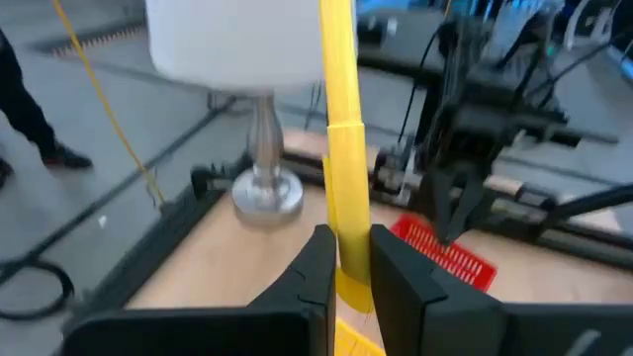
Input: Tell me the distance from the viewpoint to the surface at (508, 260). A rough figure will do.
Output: 53 centimeters.
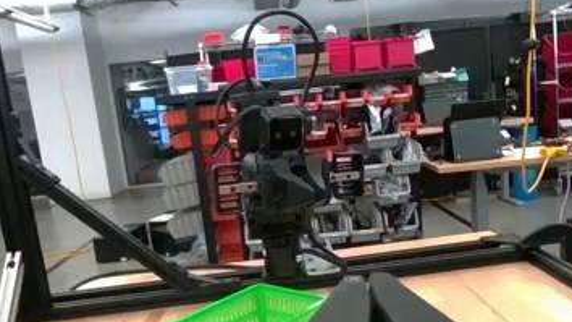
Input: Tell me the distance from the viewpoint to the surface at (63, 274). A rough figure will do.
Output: 346 centimeters.
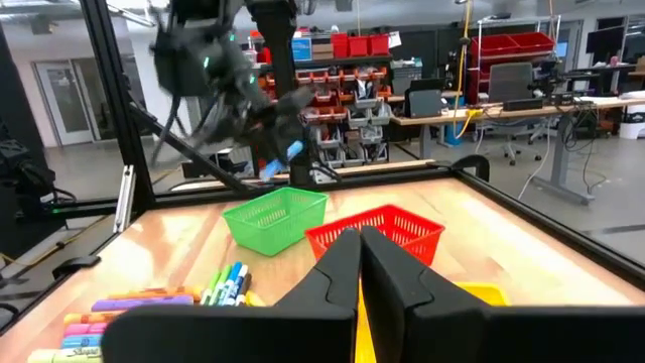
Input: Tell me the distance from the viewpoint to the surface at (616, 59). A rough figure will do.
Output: 371 centimeters.
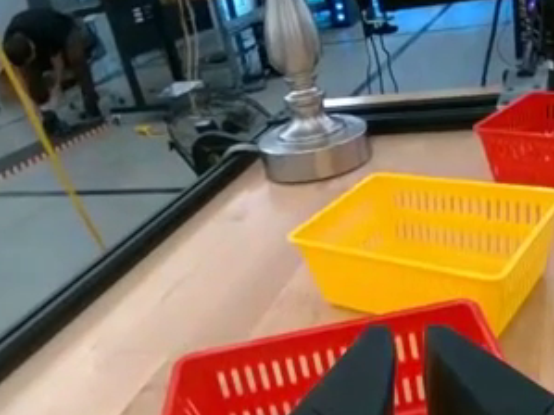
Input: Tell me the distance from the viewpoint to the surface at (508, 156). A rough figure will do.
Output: 52 centimeters.
